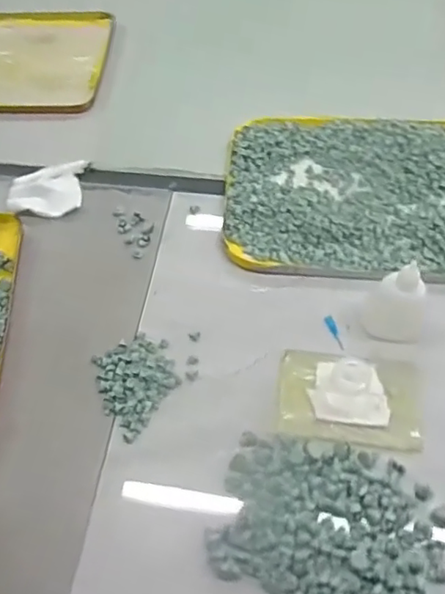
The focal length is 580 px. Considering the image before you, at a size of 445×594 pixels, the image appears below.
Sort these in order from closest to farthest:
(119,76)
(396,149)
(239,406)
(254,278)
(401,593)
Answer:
(401,593) < (239,406) < (254,278) < (396,149) < (119,76)

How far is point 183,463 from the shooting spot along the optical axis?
1.486 ft

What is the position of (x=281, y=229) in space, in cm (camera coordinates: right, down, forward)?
(5.7, -6.6, 55.2)

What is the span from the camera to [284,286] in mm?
525

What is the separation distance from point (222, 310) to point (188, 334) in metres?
0.04

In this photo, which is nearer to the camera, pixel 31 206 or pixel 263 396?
pixel 263 396

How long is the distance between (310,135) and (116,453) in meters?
0.38

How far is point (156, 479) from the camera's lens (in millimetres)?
446

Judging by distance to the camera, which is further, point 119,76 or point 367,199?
point 119,76

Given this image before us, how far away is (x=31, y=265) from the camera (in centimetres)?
53.5

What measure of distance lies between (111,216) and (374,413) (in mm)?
308

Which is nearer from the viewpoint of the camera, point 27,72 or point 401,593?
point 401,593

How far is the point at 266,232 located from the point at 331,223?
6.1 cm

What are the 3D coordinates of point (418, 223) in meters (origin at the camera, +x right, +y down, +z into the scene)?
(0.185, -0.072, 0.548)

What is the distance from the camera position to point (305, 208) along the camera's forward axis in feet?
1.82

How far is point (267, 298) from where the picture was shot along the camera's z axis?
521 millimetres

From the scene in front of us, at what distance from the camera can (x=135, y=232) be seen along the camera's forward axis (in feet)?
1.86

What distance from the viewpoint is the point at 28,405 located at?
48.1 centimetres

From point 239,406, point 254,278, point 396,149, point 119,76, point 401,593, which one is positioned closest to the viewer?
point 401,593

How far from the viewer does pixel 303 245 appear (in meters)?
0.54

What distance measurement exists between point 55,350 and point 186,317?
0.379 feet

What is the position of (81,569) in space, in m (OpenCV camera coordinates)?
(-0.097, 0.181, 0.417)

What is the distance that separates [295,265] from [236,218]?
0.254 ft
